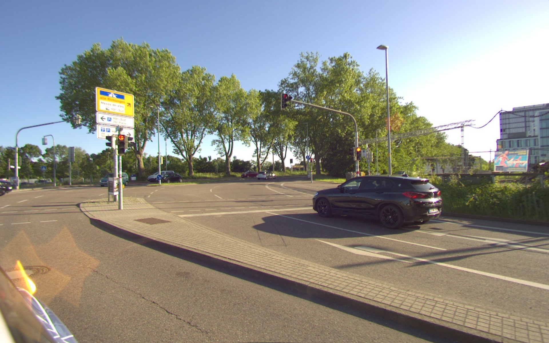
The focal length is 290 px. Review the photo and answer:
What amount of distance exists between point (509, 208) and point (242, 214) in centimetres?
931

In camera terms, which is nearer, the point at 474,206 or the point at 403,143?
the point at 474,206

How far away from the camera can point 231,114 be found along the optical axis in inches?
2668

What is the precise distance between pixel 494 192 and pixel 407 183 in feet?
18.0

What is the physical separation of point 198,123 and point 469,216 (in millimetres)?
48042

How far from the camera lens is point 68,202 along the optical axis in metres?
15.5

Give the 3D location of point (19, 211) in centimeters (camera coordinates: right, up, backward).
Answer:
(-1030, -165, -1173)

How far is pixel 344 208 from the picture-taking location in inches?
377

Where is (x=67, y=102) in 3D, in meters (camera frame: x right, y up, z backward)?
(-31.89, 10.39, -44.94)

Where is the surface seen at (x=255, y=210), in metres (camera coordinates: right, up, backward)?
(-0.63, -1.64, -11.99)

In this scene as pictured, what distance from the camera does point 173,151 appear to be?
59807 millimetres

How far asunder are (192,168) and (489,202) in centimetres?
5453

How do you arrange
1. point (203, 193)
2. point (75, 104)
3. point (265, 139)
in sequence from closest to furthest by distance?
point (203, 193), point (75, 104), point (265, 139)

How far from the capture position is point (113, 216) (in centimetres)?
995

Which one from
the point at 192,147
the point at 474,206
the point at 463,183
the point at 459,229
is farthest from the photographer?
the point at 192,147

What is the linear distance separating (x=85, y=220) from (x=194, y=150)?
50.4 metres

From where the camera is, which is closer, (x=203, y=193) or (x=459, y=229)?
(x=459, y=229)

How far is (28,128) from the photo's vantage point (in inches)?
1124

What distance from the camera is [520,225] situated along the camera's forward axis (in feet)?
27.9

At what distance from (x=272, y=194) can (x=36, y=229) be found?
15.0 metres

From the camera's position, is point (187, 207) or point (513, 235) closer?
point (513, 235)

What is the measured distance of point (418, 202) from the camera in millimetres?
7731

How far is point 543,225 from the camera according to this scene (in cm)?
843
